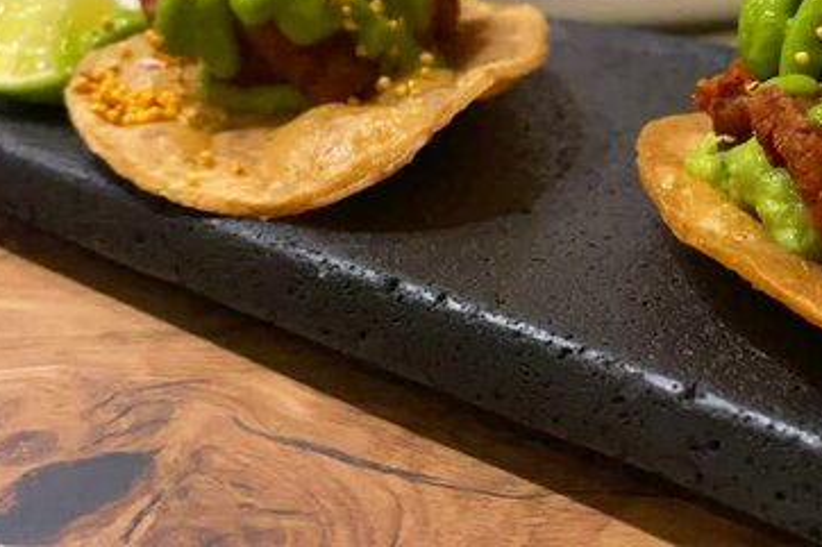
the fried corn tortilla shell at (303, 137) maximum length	115 mm.
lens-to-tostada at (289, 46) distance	545 mm.
